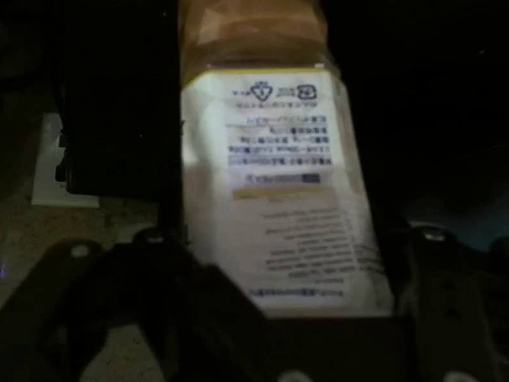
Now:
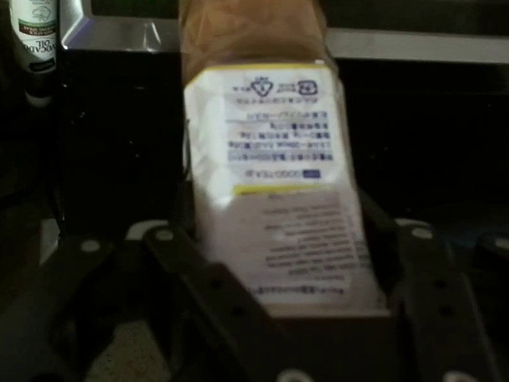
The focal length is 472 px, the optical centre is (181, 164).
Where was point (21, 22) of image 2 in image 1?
out of view
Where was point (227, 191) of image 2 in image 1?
moved
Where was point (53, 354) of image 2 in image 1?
on the gripper
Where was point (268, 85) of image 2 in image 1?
moved
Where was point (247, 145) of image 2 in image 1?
moved
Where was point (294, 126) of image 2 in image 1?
moved
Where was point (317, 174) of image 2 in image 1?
moved
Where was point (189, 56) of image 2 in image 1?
moved
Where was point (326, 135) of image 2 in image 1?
moved
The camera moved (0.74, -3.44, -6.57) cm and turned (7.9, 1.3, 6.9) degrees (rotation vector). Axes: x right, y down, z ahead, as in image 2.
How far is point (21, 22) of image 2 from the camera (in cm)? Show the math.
In image 1: out of view, so can't triangulate
Depth ~ 49.4 cm
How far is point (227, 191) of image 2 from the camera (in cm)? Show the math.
In image 1: it moved, so can't triangulate
Depth ~ 14.0 cm
